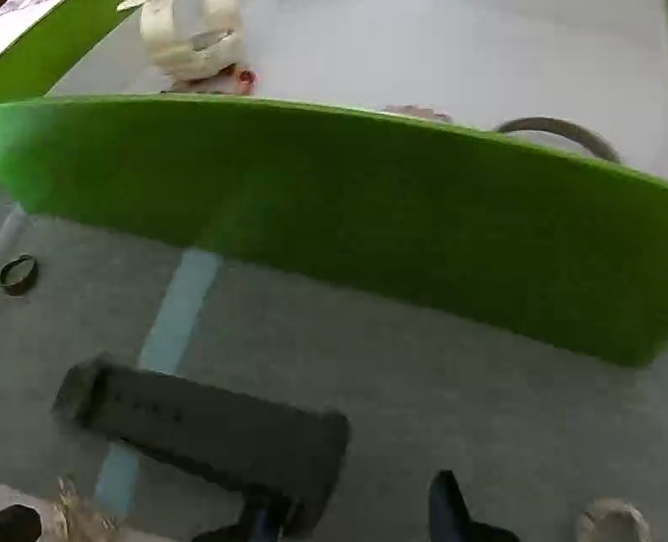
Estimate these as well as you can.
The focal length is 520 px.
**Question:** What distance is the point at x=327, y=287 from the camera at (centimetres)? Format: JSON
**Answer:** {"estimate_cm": 17.1}

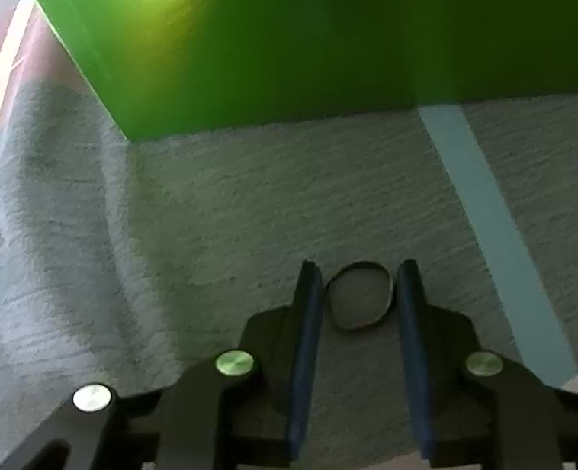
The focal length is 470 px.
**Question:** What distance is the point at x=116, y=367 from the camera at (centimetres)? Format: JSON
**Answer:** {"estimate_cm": 13.0}

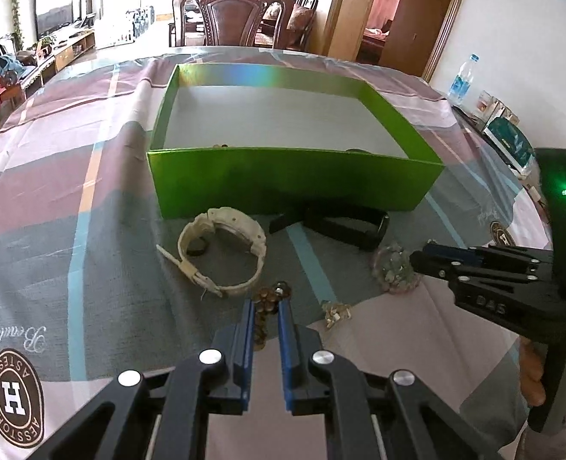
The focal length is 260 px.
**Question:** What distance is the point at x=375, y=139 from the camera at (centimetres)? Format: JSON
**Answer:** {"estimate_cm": 34.5}

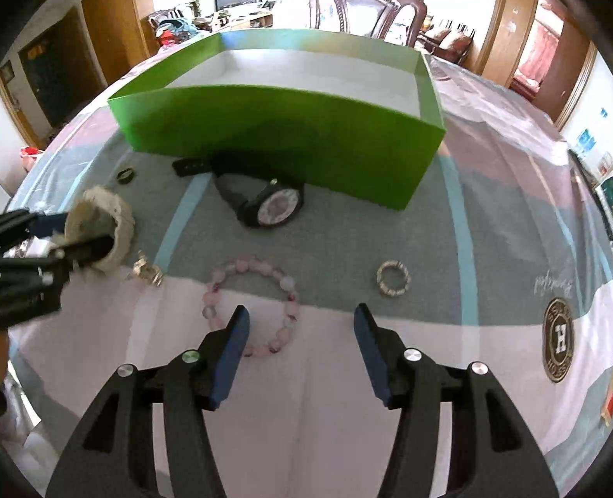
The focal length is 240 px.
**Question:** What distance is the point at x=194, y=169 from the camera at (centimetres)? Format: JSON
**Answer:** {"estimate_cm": 16.9}

